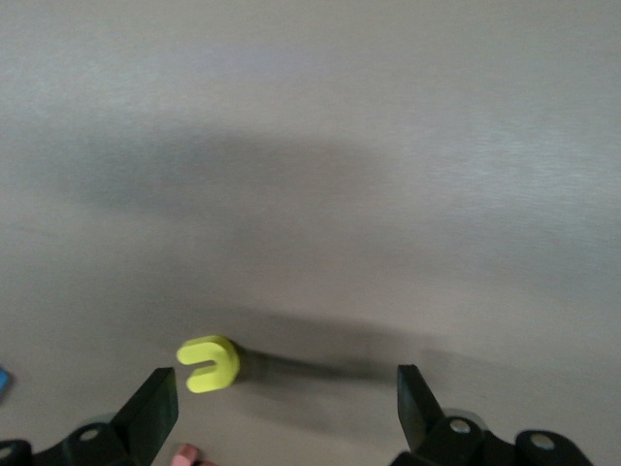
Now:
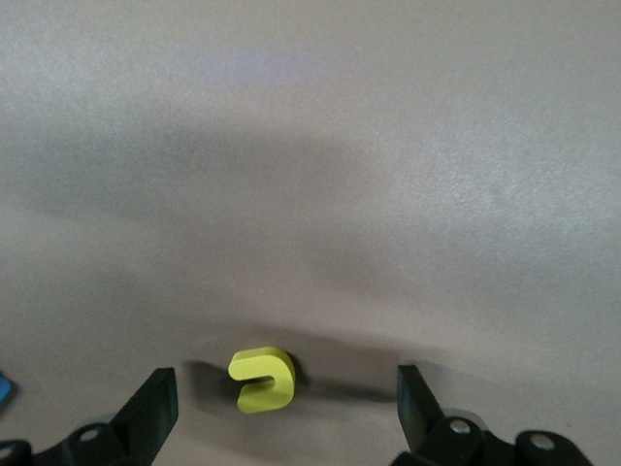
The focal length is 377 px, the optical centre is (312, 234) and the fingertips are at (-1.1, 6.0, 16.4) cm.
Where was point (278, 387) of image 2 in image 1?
[219, 370]
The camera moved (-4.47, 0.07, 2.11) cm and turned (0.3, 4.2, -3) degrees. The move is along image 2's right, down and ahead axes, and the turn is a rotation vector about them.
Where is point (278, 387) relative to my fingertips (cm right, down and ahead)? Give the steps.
Match in image 1: (219, 370)
Lens distortion: small
Corrected for the turn = (219, 370) rotated by (-0.3, -4.2, 3) degrees = (182, 369)
Disparity in x = 182 − 278 = -96 px
Pixels from centre = 182 − 312 = -130 px
Depth = (focal length × move right − pixels from centre × move ahead) / disparity = (377 × (-4.47) − (-130) × 2.11) / (-96) = (-1685.19 − (-274.3)) / (-96) = -1410.89 / (-96) = 14.7 cm
Right of the camera = (x − centre x) × depth / focal length = (278 − 312) × 14.7 / 377 = -1.3 cm
Down from the camera = (y − centre y) × depth / focal length = (387 − 234) × 14.7 / 377 = 6.0 cm
From the fingertips = (right, down, depth) − fingertips = (-1.3, 6.0, 14.7) − (-1.1, 6.0, 16.4) = (-0.2, 0.0, -1.7) cm
Between the fingers? yes
